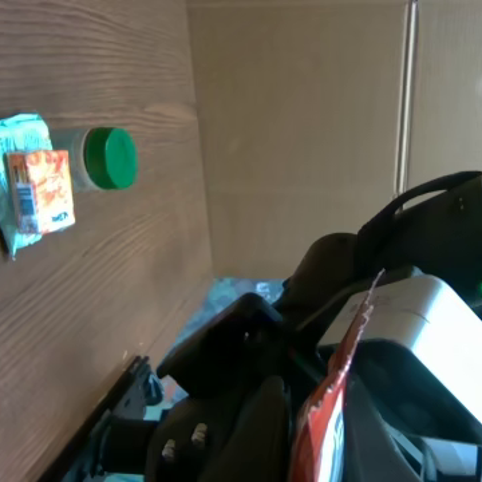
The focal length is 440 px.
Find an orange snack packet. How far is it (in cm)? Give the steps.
Pixel: (40, 180)
Endpoints: (37, 152), (45, 233)
Size in pixels = √((45 − 37)² + (233 − 152)²) = 81 px
Actual size ≈ 7.5 cm
Distance from the camera = focal length × actual size ÷ size in pixels = 440 × 7.5 ÷ 81 = 40.7 cm
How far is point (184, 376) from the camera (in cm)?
17.6
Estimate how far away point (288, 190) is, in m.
0.963
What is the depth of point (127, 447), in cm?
50.8
